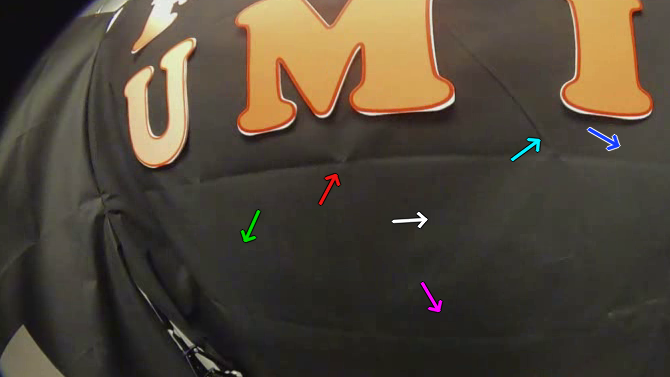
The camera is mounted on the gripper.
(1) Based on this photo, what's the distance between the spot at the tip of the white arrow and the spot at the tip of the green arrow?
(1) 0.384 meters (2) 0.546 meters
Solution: 1
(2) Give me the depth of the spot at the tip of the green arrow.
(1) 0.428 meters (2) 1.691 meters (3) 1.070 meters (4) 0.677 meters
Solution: 4
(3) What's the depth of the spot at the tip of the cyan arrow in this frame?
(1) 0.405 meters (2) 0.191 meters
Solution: 1
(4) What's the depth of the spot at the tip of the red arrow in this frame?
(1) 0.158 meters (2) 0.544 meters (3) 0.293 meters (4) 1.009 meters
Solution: 2
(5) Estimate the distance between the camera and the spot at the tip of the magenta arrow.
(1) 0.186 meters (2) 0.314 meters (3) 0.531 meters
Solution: 3
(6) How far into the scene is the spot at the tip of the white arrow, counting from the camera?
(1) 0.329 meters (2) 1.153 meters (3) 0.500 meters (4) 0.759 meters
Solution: 3
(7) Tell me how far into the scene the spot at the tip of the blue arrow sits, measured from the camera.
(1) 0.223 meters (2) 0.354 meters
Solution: 2
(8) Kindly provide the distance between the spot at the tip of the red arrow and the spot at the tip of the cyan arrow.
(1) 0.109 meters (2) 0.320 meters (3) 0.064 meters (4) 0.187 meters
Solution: 2
